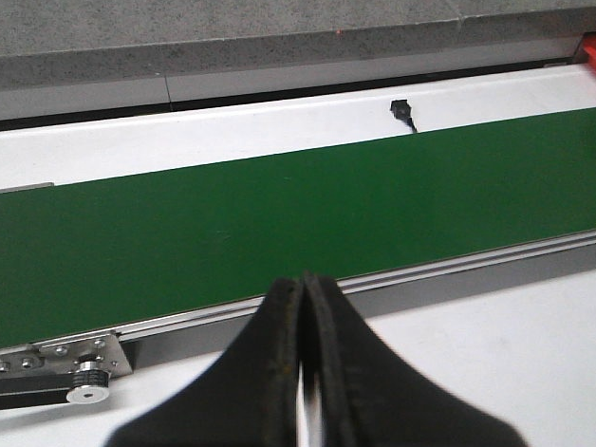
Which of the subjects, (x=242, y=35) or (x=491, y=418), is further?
(x=242, y=35)

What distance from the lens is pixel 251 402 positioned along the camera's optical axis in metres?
0.066

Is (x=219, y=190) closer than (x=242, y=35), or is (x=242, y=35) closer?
(x=219, y=190)

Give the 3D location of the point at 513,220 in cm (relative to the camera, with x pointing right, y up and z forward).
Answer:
(18.3, 0.3, 39.7)

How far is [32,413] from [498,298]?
0.397m

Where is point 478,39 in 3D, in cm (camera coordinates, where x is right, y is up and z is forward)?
(23.8, 24.3, 60.7)

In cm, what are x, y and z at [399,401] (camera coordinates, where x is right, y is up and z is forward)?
(1.4, -2.5, 6.7)

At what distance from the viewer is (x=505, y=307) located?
42.6cm

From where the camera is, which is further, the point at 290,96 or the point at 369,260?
the point at 290,96

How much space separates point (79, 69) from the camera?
519 millimetres

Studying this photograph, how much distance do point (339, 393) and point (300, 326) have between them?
35 millimetres

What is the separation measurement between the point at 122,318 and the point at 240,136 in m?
0.296

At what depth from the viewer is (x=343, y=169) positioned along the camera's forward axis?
433 mm

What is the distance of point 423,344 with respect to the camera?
15.89 inches

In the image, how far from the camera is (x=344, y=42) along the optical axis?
1.848ft

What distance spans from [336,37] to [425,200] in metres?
0.259

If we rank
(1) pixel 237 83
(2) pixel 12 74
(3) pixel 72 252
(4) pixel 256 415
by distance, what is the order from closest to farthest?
1. (4) pixel 256 415
2. (3) pixel 72 252
3. (2) pixel 12 74
4. (1) pixel 237 83

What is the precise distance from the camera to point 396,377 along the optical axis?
0.242ft

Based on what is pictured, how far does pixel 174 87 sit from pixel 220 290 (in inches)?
13.00

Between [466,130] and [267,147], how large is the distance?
0.225 metres

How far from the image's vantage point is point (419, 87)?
2.104 ft

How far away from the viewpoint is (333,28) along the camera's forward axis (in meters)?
0.548

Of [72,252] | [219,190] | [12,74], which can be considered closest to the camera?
[72,252]
